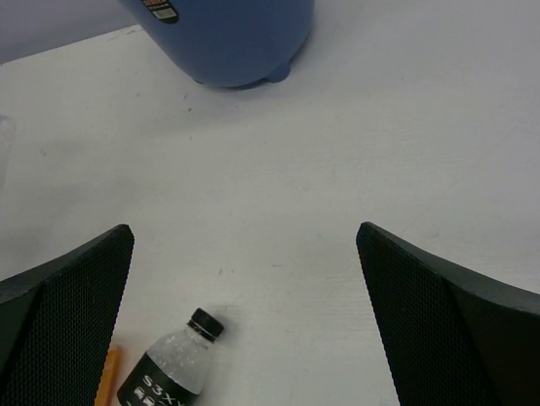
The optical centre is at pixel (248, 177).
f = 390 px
### If the gripper had to move its fingertip point to the black-labelled bottle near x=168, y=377, what x, y, z displacement in inches along the camera axes (x right, y down, z forward) would that be?
[-2.7, 6.0, 6.9]

